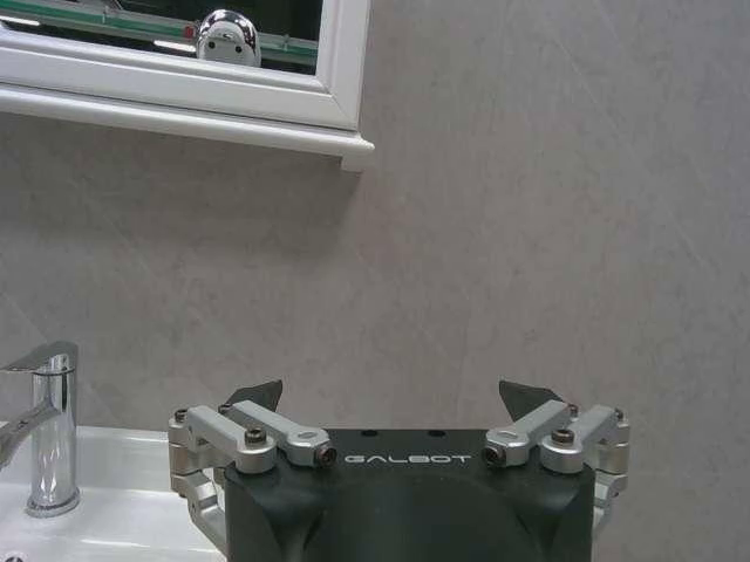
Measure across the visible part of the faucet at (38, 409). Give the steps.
Real span: about 18.6 cm
Edge pixels: (38, 347), (40, 517)
Apparent span = sqrt((40 - 38)^2 + (517 - 347)^2) = 170 px
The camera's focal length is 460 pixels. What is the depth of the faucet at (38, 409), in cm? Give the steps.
Depth = focal length * real span / apparent span = 460 * 18.6 / 170 = 50.3 cm
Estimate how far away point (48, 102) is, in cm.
42.4
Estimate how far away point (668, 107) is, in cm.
57.8
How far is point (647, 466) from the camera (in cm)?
62.7
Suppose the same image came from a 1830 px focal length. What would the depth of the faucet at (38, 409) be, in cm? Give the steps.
Depth = focal length * real span / apparent span = 1830 * 18.6 / 170 = 200.2 cm
